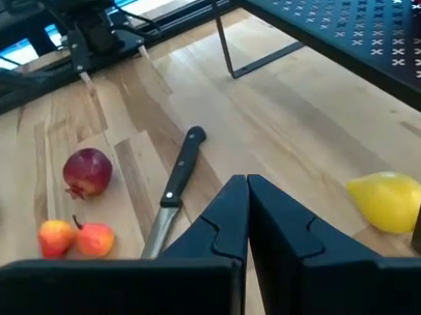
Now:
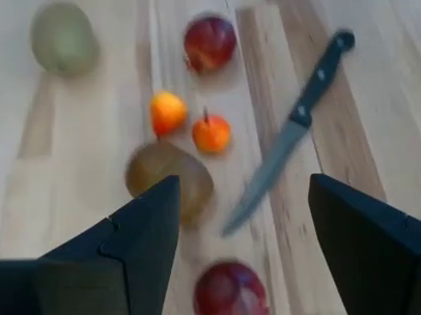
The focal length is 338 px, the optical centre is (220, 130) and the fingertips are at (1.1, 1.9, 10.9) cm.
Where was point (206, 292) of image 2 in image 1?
out of view
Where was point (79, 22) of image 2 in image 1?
out of view
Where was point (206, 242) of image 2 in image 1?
out of view
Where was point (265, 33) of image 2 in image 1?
[139, 152]
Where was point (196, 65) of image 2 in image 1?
[77, 191]
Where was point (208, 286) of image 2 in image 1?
out of view
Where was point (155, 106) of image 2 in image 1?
[41, 235]
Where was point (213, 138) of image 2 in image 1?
[92, 240]
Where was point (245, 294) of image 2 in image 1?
out of view
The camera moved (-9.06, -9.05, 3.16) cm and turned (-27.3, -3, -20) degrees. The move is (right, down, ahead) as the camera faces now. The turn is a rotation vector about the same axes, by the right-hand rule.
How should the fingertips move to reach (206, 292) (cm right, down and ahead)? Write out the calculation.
In image 1: out of view, so can't triangulate
Depth ~ 21.5 cm
Right of the camera = (x - centre x) * depth / focal length = (206 - 220) * 21.5 / 338 = -0.9 cm
Down from the camera = (y - centre y) * depth / focal length = (292 - 130) * 21.5 / 338 = 10.3 cm
Offset = (right, down, depth) - fingertips = (-0.9, 10.3, 21.5) - (1.1, 1.9, 10.9) = (-2.0, 8.4, 10.6) cm
Between the fingers? no
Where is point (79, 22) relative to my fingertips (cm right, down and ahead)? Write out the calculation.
In image 1: out of view, so can't triangulate
Depth ~ 30.7 cm
Right of the camera = (x - centre x) * depth / focal length = (79 - 220) * 30.7 / 338 = -12.8 cm
Down from the camera = (y - centre y) * depth / focal length = (22 - 130) * 30.7 / 338 = -9.8 cm
Offset = (right, down, depth) - fingertips = (-12.8, -9.8, 30.7) - (1.1, 1.9, 10.9) = (-13.9, -11.7, 19.8) cm
Between the fingers? no
